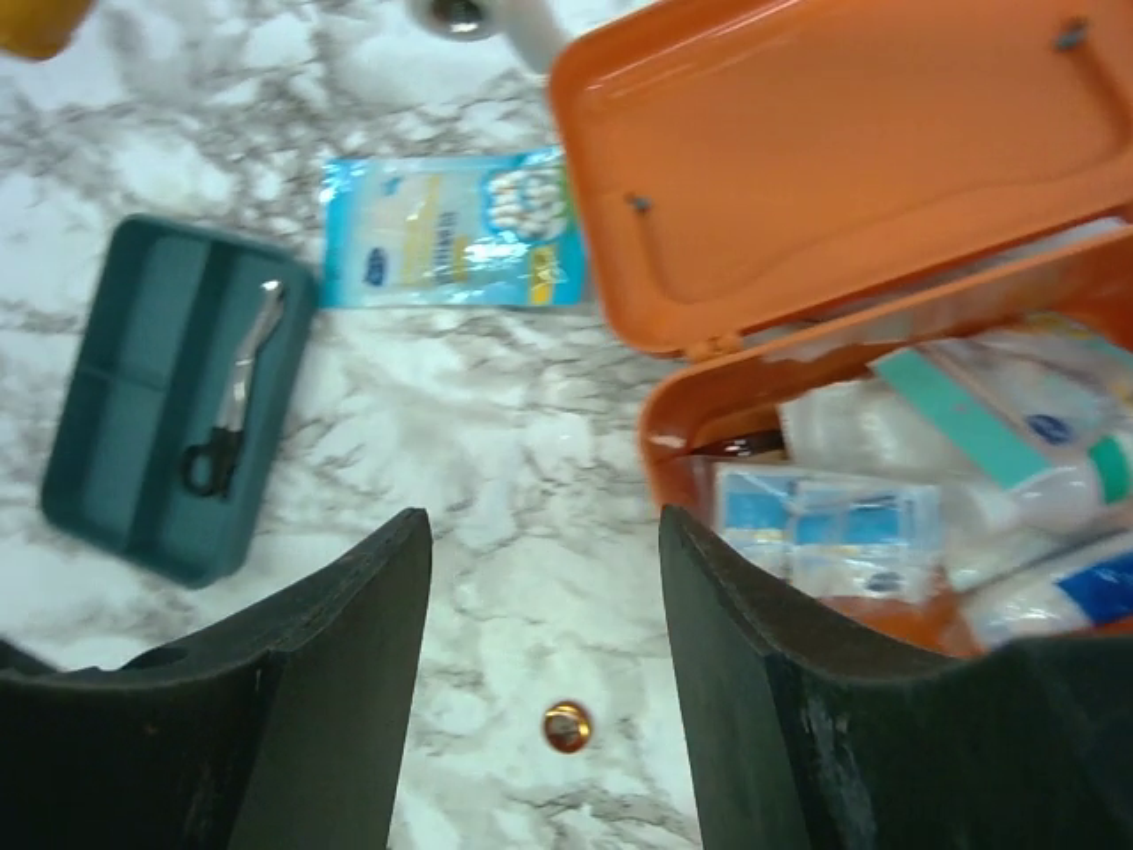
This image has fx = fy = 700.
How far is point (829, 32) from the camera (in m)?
0.289
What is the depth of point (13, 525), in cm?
49.6
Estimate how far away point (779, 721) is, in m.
0.063
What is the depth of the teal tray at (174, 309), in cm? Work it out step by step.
Physical span ≈ 21.5 cm
Edge pixels: (133, 561), (223, 235)
Apparent span = √((223 - 133)² + (561 - 235)²) = 338 px
Distance from the camera = focal length · physical span / apparent span = 700 · 21.5 / 338 = 44.5 cm
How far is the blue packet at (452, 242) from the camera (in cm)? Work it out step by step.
Physical span ≈ 8.8 cm
Edge pixels: (452, 159), (453, 304)
Apparent span = √((453 - 452)² + (304 - 159)²) = 145 px
Distance from the camera = focal length · physical span / apparent span = 700 · 8.8 / 145 = 42.5 cm
